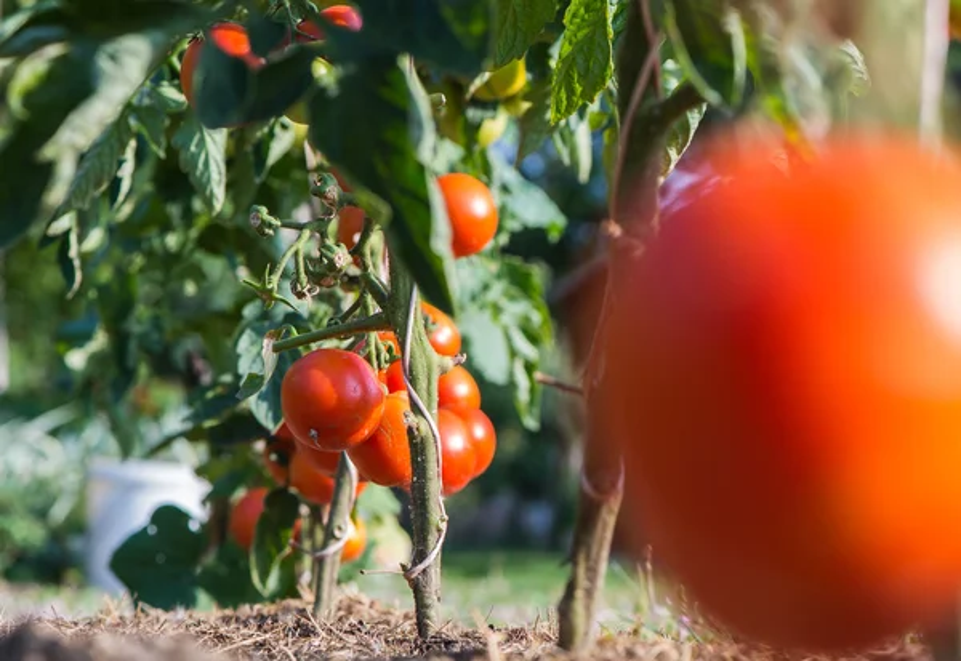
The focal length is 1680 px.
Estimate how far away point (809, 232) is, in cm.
84.0
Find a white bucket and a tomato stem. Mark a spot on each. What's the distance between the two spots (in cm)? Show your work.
White bucket: pixel (132, 508), depth ≈ 364.7 cm
Tomato stem: pixel (420, 448), depth ≈ 111.6 cm
Offset across the image ≈ 78.1 cm
Depth offset = 364.7 - 111.6 = 253.1 cm
Total distance = sqrt(offset across the image^2 + depth offset^2) = sqrt(78.1^2 + 253.1^2) = 264.9 cm
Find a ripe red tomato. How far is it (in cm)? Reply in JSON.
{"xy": [332, 399], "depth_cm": 112.7}
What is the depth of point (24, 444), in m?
4.540
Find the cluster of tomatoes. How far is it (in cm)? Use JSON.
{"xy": [381, 415], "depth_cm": 117.6}
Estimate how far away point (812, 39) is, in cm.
86.5
